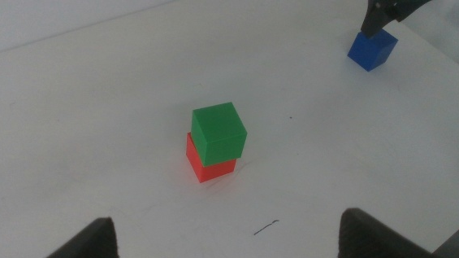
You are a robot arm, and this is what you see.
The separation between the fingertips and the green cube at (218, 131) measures 31 cm.
